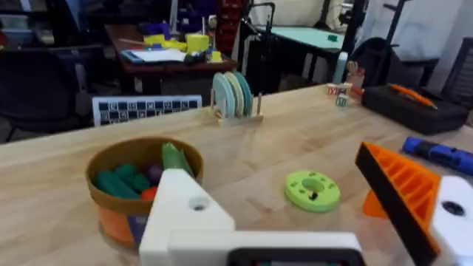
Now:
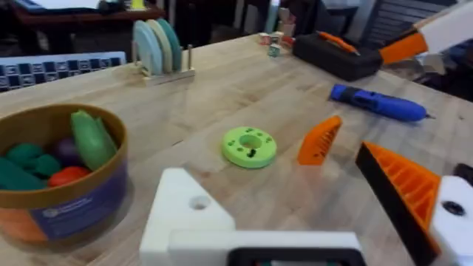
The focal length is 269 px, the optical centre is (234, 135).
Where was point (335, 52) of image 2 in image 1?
[409, 104]
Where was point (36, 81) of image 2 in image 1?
[129, 116]
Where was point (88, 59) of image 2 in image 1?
[171, 100]
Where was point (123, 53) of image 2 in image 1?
[200, 96]
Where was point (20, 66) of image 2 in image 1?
[119, 104]
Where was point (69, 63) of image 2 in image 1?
[156, 103]
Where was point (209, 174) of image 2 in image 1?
[270, 211]
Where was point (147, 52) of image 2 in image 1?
[223, 99]
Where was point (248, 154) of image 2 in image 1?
[310, 197]
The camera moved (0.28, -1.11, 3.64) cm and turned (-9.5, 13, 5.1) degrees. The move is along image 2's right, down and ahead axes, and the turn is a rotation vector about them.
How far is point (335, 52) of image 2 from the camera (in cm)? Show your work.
Match in image 1: (409, 104)
Lens distortion: small
Corrected for the turn = (409, 104) rotated by (9.5, -13, -5.1) degrees = (332, 51)
Shift in x = 332 - 335 = -3 px, too small to triangulate
Depth by eye ~ 76.2 cm
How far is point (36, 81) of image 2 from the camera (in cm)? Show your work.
Match in image 1: (129, 116)
Lens distortion: small
Corrected for the turn = (129, 116) rotated by (9.5, -13, -5.1) degrees = (43, 79)
Shift in x = 43 - 36 = 7 px, too small to triangulate
Depth by eye ~ 132.7 cm
